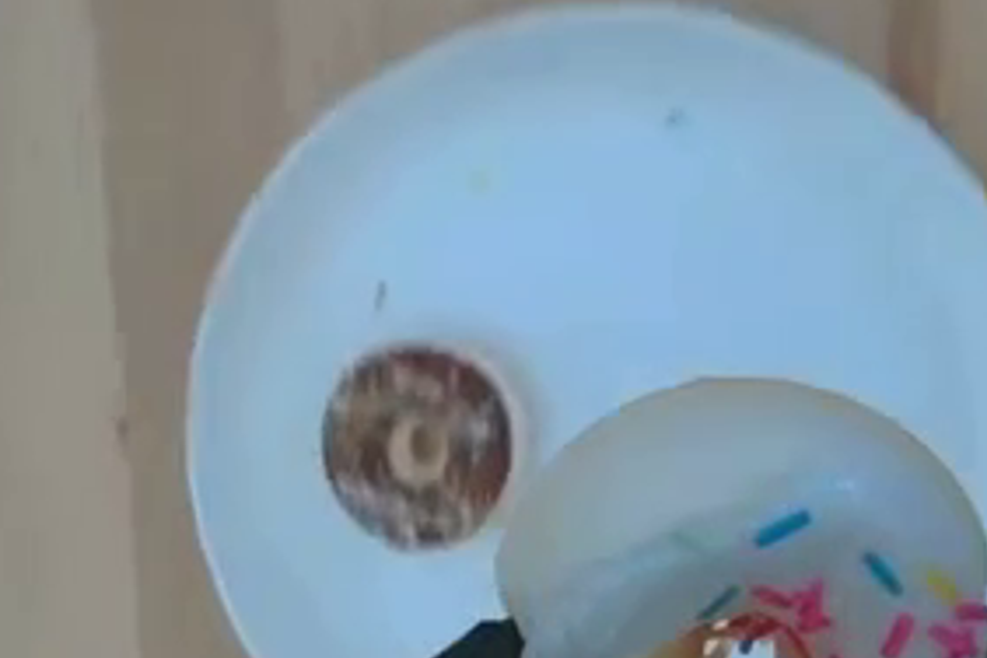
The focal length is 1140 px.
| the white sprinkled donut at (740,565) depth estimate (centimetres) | 10 |
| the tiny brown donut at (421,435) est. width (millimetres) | 44 |
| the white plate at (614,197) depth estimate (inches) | 10 |
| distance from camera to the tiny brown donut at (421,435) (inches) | 10 |
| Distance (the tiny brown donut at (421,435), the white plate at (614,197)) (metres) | 0.07 |
